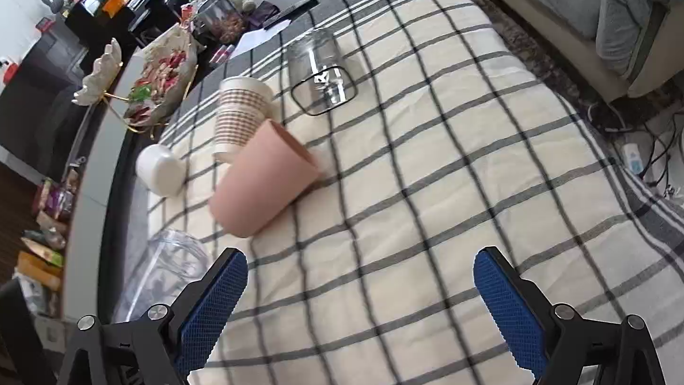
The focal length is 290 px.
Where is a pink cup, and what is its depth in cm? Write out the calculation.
Pixel: (273, 169)
Edge pixels: (234, 158), (284, 208)
Span in the image = sqrt((284 - 234)^2 + (208 - 158)^2) = 71 px
Physical span: about 6.5 cm
Distance = focal length * physical span / span in the image = 290 * 6.5 / 71 = 26.5 cm
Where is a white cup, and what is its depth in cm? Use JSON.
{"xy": [162, 171], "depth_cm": 33.6}
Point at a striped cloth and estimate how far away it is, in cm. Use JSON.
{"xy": [360, 342], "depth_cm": 20.7}
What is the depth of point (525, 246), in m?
0.193
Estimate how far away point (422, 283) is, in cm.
21.3
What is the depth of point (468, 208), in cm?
22.6
